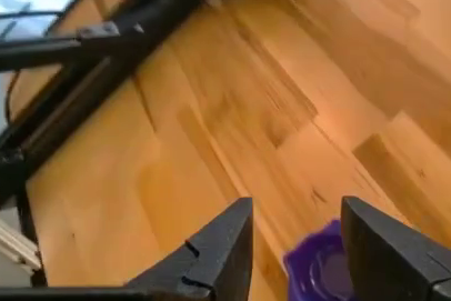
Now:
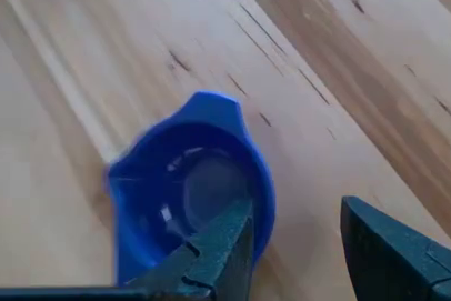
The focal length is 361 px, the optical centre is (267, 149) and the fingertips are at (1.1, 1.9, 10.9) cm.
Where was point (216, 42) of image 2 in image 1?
[341, 188]
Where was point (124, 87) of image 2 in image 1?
[287, 211]
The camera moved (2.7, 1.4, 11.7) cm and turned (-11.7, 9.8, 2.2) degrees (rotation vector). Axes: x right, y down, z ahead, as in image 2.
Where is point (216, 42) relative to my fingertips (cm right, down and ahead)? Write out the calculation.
In image 1: (341, 188)
Lens distortion: small
Without the rotation = (341, 188) rotated by (11.7, -9.8, -2.2) degrees = (278, 112)
Shift in y = 112 − 42 = 70 px
Pixels from centre = 112 − 149 = -37 px
Depth = (focal length × move down − pixels from centre × move ahead) ÷ shift = (361 × 1.4 − (-37) × 11.7) ÷ 70 = (505.4 − (-432.9)) ÷ 70 = 938.3 ÷ 70 = 13.4 cm
Right of the camera = (x − centre x) × depth ÷ focal length = (216 − 267) × 13.4 ÷ 361 = -1.9 cm
Down from the camera = (y − centre y) × depth ÷ focal length = (42 − 149) × 13.4 ÷ 361 = -4.0 cm
From the fingertips = (right, down, depth) − fingertips = (-1.9, -4.0, 13.4) − (1.1, 1.9, 10.9) = (-3.0, -5.9, 2.5) cm
Between the fingers? no
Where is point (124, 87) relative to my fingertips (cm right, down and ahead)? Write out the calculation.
In image 1: (287, 211)
Lens distortion: small
Without the rotation = (287, 211) rotated by (11.7, -9.8, -2.2) degrees = (226, 137)
Shift in x = 226 − 124 = 102 px
Pixels from centre = 226 − 267 = -41 px
Depth = (focal length × move right − pixels from centre × move ahead) ÷ shift = (361 × 2.7 − (-41) × 11.7) ÷ 102 = (974.7 − (-479.7)) ÷ 102 = 1454.4 ÷ 102 = 14.3 cm
Right of the camera = (x − centre x) × depth ÷ focal length = (124 − 267) × 14.3 ÷ 361 = -5.7 cm
Down from the camera = (y − centre y) × depth ÷ focal length = (87 − 149) × 14.3 ÷ 361 = -2.5 cm
From the fingertips = (right, down, depth) − fingertips = (-5.7, -2.5, 14.3) − (1.1, 1.9, 10.9) = (-6.8, -4.4, 3.4) cm
Between the fingers? no
